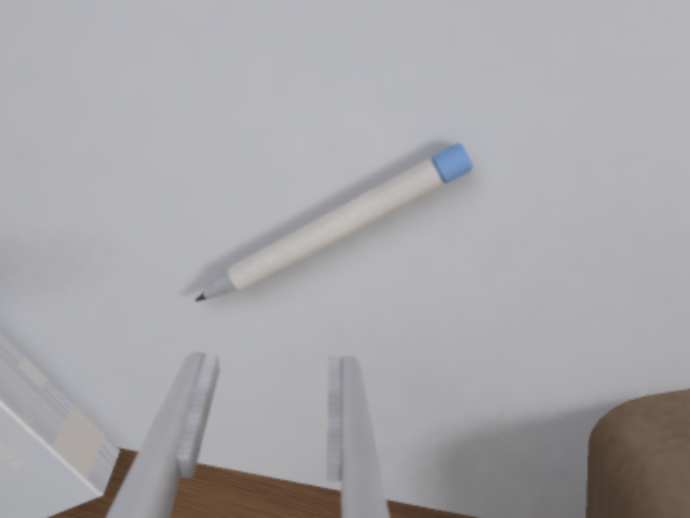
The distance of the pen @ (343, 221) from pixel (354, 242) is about 1.5 centimetres.
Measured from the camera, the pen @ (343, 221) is 16.3 centimetres away.
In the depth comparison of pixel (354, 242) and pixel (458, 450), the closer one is pixel (354, 242).
